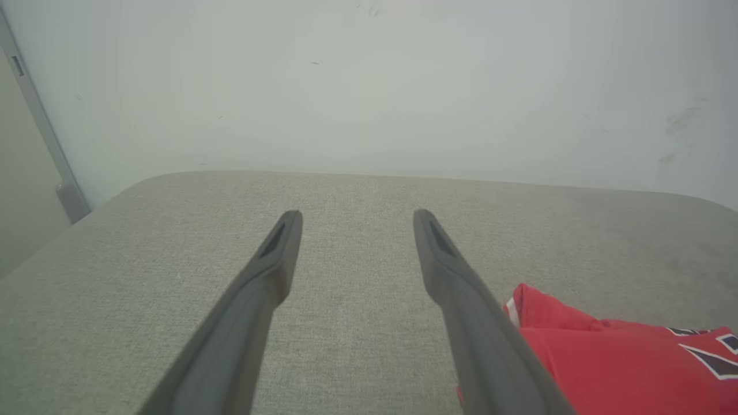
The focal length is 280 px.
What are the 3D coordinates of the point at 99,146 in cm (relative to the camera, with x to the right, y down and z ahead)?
(-63.4, -11.4, 63.9)

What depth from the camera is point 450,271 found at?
0.256 ft

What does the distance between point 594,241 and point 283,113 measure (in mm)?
581

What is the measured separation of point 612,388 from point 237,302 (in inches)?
9.15

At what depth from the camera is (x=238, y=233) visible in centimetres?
32.3

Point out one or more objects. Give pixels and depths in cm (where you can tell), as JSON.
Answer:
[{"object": "garment", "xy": [622, 363], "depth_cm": 17.7}, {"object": "grey post", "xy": [51, 138]}]

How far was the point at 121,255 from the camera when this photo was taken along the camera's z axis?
11.39 inches

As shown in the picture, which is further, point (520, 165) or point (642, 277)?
point (520, 165)

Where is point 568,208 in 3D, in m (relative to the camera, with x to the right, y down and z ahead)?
(0.298, 0.020, 0.411)

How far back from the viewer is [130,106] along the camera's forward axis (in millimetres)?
595

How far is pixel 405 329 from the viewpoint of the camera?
22.9 centimetres

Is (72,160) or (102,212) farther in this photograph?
(72,160)

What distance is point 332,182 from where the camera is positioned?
461mm

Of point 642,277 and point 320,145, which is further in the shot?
point 320,145

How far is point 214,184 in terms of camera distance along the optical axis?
1.434ft

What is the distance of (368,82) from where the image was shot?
57.5 cm

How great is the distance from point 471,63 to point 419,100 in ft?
0.401

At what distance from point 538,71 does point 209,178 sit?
0.661 m
